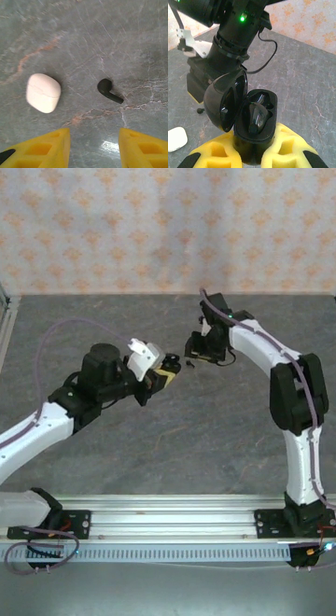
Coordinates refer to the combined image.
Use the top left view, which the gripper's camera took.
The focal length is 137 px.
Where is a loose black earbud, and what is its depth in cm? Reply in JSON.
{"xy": [104, 86], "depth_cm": 14.1}
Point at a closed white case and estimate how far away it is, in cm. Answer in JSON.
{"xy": [43, 92], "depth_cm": 16.3}
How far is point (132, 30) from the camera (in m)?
0.13
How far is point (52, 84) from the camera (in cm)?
16.1
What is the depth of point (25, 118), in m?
0.21
